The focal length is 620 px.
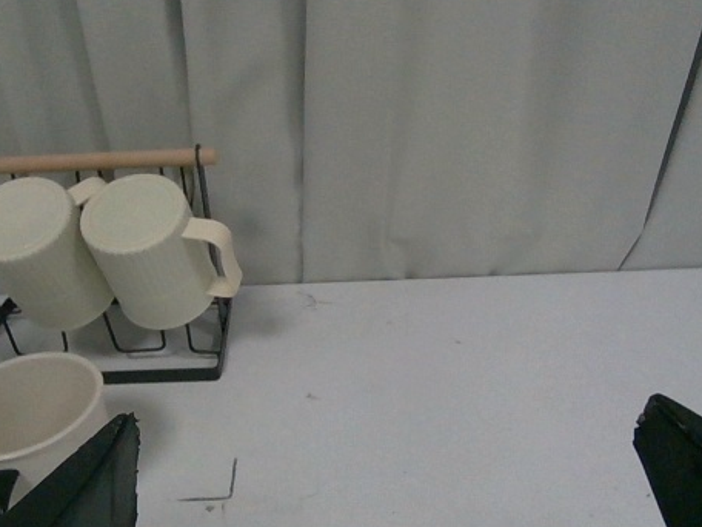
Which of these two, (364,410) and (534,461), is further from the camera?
(364,410)

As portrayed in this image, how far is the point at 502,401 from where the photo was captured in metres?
0.490

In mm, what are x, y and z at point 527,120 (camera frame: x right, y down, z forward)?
(154, -125, 552)

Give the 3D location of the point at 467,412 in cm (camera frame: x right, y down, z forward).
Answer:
(9.0, 11.6, 47.9)

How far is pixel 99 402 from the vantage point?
35.6 cm

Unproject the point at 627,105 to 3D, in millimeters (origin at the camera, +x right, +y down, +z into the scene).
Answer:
(238, -136, 545)

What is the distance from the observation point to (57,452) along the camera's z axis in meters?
0.327

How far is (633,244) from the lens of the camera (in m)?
0.642

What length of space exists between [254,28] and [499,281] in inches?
13.85

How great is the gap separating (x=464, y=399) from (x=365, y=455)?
0.328 feet

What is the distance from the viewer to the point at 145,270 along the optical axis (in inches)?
16.35

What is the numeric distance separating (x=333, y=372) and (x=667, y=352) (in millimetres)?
295

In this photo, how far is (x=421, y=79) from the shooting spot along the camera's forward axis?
0.520 metres

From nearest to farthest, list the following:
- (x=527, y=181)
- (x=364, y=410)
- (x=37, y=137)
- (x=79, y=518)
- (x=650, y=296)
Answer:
1. (x=79, y=518)
2. (x=364, y=410)
3. (x=37, y=137)
4. (x=527, y=181)
5. (x=650, y=296)

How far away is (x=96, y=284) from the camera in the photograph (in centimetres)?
44.7

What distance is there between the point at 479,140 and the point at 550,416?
24.5 centimetres

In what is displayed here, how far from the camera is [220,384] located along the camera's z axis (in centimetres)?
50.2

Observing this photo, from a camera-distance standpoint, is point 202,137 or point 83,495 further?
point 202,137

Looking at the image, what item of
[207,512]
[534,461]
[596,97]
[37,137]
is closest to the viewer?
[207,512]

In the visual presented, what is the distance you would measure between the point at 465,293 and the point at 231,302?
23.6cm

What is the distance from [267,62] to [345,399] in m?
0.280

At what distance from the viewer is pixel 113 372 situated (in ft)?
1.639
